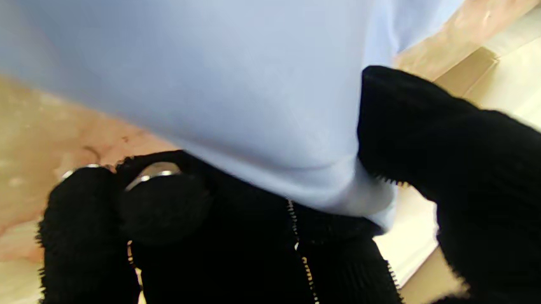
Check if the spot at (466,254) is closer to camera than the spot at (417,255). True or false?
true
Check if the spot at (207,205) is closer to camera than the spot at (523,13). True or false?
true
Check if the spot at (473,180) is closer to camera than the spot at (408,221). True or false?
true
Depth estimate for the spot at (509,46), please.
Maybe 46 centimeters.
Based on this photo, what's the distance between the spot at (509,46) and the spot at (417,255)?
It comes to 33 centimeters.
